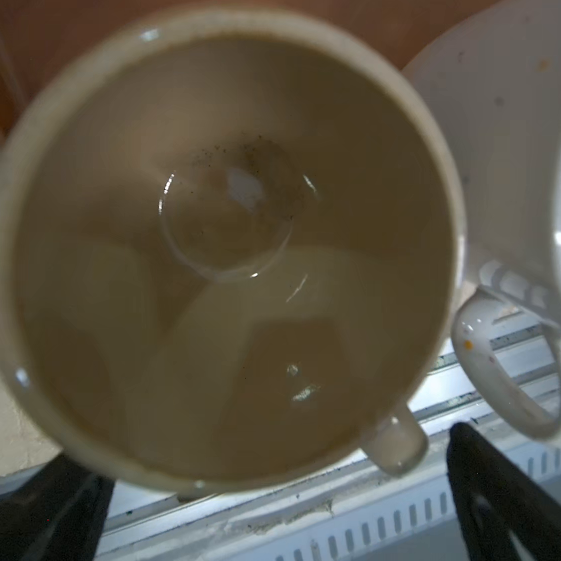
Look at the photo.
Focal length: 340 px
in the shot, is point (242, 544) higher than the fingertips no
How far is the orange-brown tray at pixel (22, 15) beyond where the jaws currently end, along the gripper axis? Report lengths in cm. 7.5 cm
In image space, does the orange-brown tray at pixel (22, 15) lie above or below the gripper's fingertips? above
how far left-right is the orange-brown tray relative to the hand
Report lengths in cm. 8.6 cm left
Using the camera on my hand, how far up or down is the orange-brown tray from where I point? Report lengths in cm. 10.3 cm up
